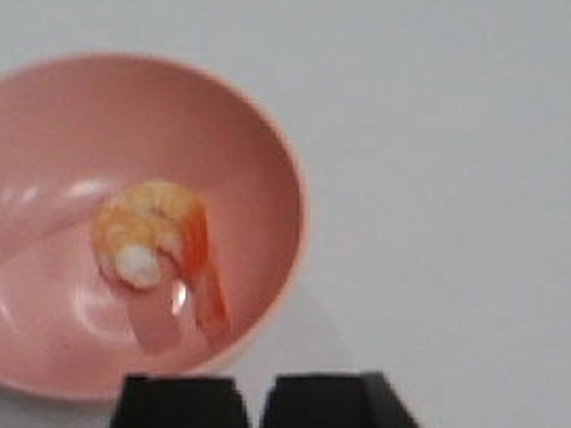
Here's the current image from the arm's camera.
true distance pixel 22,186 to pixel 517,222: 0.191 m
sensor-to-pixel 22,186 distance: 0.372 m
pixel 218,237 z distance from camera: 0.369 m
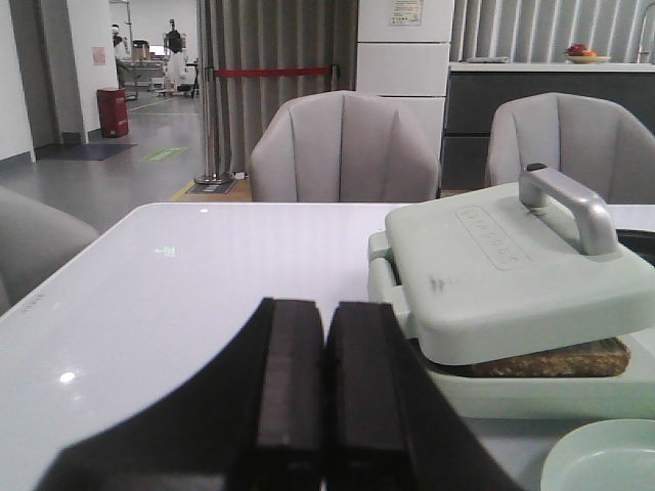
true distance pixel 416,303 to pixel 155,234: 0.529 m
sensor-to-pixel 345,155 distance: 1.396 m
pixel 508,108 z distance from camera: 1.349 m
